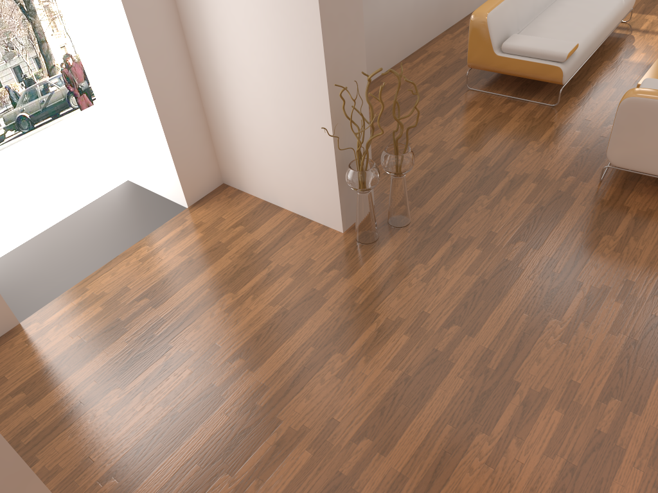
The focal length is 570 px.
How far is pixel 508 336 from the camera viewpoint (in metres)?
2.90

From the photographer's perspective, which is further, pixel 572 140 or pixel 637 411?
pixel 572 140

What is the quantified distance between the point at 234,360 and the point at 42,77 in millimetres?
3582

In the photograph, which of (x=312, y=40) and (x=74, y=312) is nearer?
(x=312, y=40)

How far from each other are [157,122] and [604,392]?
2.95m

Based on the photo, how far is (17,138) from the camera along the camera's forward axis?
5.05 m

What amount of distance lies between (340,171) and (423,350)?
1.17 m

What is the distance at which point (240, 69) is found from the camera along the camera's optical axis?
3.37 metres

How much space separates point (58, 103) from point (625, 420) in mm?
5107

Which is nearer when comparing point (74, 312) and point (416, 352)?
point (416, 352)

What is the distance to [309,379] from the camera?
2819 millimetres

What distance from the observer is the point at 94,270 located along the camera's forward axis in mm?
4471

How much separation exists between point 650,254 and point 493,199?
3.20 feet

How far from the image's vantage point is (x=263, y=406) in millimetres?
2726

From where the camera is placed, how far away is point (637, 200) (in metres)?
3.61

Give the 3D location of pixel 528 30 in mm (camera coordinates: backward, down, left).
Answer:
(-4925, -1869, -1724)

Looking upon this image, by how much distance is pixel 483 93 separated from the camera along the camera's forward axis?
491cm

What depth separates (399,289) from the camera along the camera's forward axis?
3222 mm

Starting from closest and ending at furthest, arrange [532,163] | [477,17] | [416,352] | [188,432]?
[188,432] < [416,352] < [532,163] < [477,17]

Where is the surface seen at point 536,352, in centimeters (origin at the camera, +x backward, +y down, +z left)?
(-281, 52, -102)

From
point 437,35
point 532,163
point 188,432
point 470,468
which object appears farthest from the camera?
point 437,35

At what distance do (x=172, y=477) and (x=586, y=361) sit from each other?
1.99 meters

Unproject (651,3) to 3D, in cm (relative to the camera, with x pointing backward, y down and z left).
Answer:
(-607, -259, -344)
